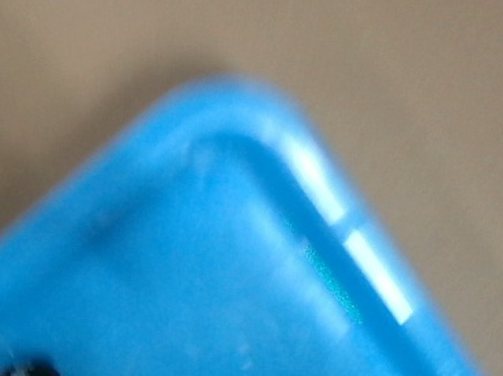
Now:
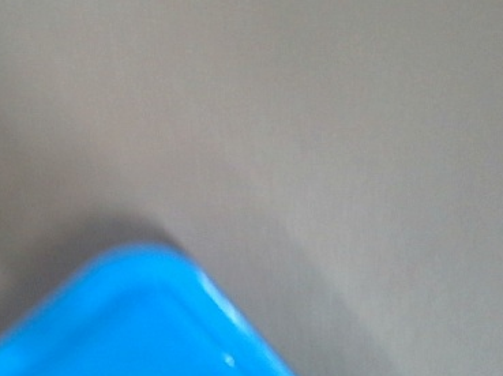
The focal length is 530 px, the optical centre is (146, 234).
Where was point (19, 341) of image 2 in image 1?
[64, 206]
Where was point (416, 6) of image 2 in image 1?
out of view
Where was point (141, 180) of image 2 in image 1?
[218, 13]
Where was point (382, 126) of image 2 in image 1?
out of view
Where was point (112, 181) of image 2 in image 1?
[182, 14]
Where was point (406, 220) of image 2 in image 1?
out of view
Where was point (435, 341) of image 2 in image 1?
out of view
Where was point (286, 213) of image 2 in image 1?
[395, 66]
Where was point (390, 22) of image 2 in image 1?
out of view
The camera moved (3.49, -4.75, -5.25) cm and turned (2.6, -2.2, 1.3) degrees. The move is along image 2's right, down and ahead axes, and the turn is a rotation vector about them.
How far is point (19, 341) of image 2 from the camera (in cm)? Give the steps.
Same point in image 1: (64, 206)
Lens distortion: small
Without the rotation = (64, 206) rotated by (-2.6, 2.2, -1.3) degrees = (84, 232)
Disparity in y = 232 − 341 = -109 px
Pixels from centre = 232 − 234 = -2 px
Depth = (focal length × move down − pixels from centre × move ahead) ÷ disparity = (530 × (-4.75) − (-2) × (-5.25)) ÷ (-109) = (-2517.5 − 10.5) ÷ (-109) = -2528 ÷ (-109) = 23.2 cm
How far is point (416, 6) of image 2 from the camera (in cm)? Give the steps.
Same point in image 1: out of view, so can't triangulate
Depth by eye ≈ 23.0 cm
